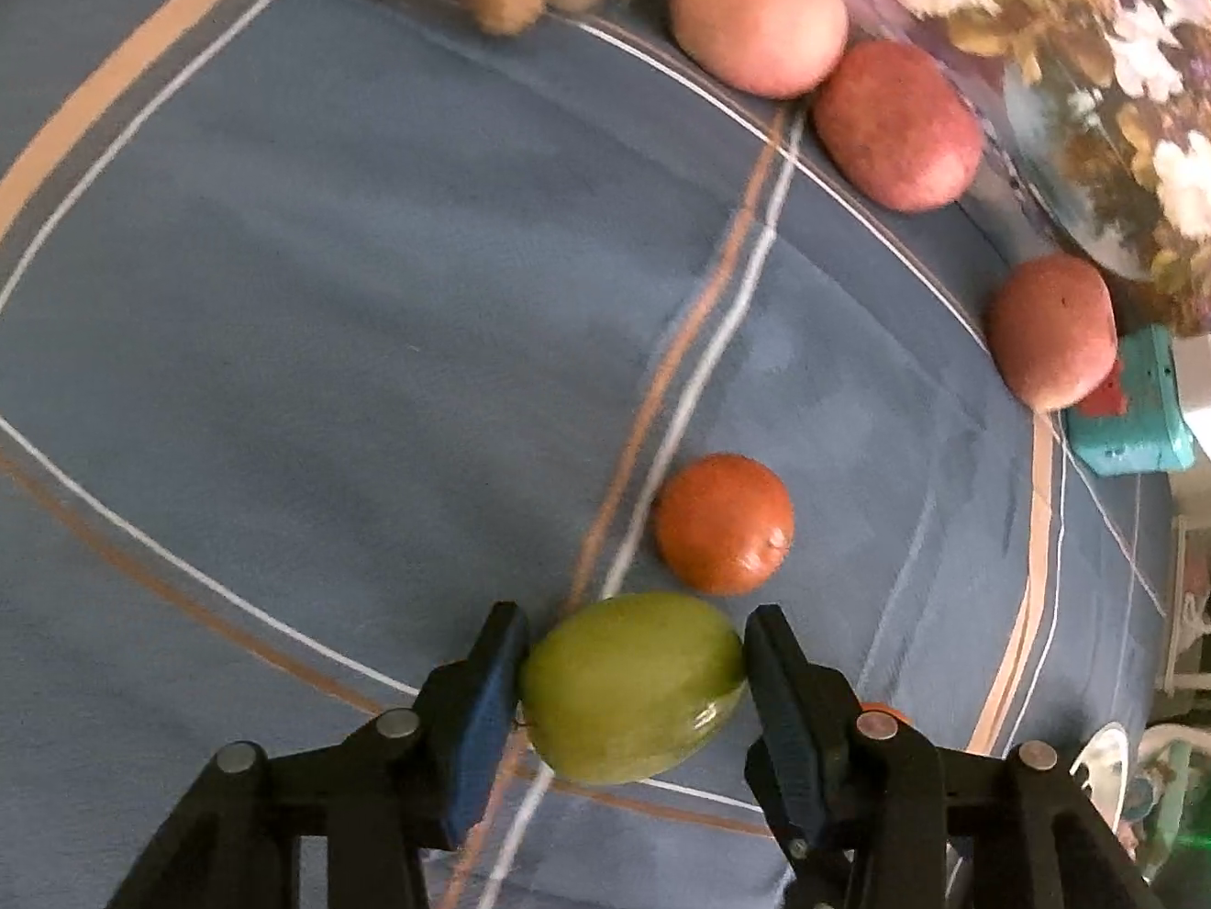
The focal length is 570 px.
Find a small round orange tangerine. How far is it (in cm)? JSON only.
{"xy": [724, 524], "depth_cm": 13.2}
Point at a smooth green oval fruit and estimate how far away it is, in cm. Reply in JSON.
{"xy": [632, 687], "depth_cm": 9.9}
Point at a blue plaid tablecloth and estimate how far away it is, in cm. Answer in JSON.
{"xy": [300, 327], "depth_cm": 11.9}
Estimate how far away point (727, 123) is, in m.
0.18
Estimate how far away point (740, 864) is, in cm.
14.9
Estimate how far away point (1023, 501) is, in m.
0.23
